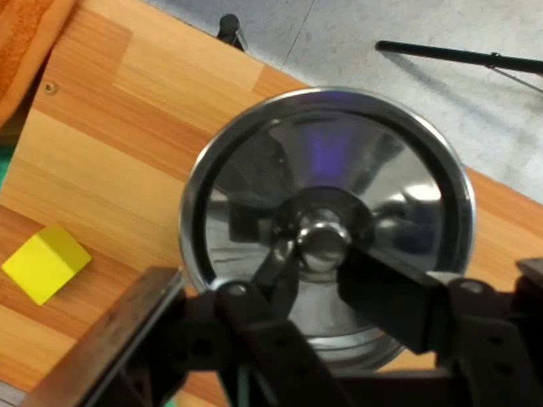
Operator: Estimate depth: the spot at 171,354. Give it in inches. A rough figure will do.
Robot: 4 inches
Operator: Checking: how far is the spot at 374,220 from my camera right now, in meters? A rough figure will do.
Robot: 0.17 meters
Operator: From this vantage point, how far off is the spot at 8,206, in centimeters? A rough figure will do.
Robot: 28 centimeters
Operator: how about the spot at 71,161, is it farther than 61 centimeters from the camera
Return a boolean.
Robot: False
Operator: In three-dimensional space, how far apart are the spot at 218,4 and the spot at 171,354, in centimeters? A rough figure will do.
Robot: 79 centimeters
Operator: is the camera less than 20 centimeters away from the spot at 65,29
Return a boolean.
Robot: False
